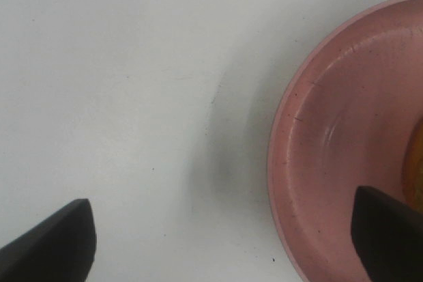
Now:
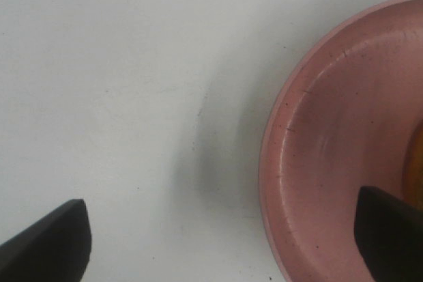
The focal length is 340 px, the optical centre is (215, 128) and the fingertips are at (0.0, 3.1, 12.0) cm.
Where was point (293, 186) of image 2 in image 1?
[299, 172]
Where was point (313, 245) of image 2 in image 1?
[315, 229]
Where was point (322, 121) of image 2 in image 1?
[328, 113]
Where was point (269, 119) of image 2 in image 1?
[278, 107]
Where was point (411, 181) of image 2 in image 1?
[410, 171]
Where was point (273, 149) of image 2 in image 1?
[281, 137]
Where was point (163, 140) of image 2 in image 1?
[178, 125]
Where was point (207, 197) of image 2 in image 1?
[218, 181]
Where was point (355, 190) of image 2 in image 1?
[357, 179]
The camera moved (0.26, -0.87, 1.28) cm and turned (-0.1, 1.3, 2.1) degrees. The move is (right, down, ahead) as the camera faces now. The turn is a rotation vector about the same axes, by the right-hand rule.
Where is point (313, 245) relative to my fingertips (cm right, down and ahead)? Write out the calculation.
Match in image 1: (315, 229)
Lens distortion: small
Corrected for the turn = (315, 229) rotated by (0.1, -1.3, -2.1) degrees = (310, 224)
Parallax in y = 224 - 245 = -21 px
Pixels from centre = 224 - 128 = 96 px
Depth = (focal length · move down - pixels from centre · move ahead) / parallax = (340 · (-0.87) - 96 · 1.28) / (-21) = (-295.8 - 122.88) / (-21) = -418.68 / (-21) = 19.9 cm
Right of the camera = (x - centre x) · depth / focal length = (313 - 215) · 19.9 / 340 = 5.7 cm
Down from the camera = (y - centre y) · depth / focal length = (245 - 128) · 19.9 / 340 = 6.8 cm
From the fingertips = (right, down, depth) - fingertips = (5.7, 6.8, 19.9) - (0.0, 3.1, 12.0) = (5.7, 3.7, 7.9) cm
Is that point where the fingertips would close? no
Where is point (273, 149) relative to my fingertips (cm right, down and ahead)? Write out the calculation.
Match in image 1: (281, 137)
Lens distortion: small
Corrected for the turn = (281, 137) rotated by (0.1, -1.3, -2.1) degrees = (273, 134)
Parallax in y = 134 - 149 = -15 px
Pixels from centre = 134 - 128 = 6 px
Depth = (focal length · move down - pixels from centre · move ahead) / parallax = (340 · (-0.87) - 6 · 1.28) / (-15) = (-295.8 - 7.68) / (-15) = -303.48 / (-15) = 20.2 cm
Right of the camera = (x - centre x) · depth / focal length = (273 - 215) · 20.2 / 340 = 3.4 cm
Down from the camera = (y - centre y) · depth / focal length = (149 - 128) · 20.2 / 340 = 1.2 cm
From the fingertips = (right, down, depth) - fingertips = (3.4, 1.2, 20.2) - (0.0, 3.1, 12.0) = (3.4, -1.9, 8.2) cm
Is that point where the fingertips would close? no
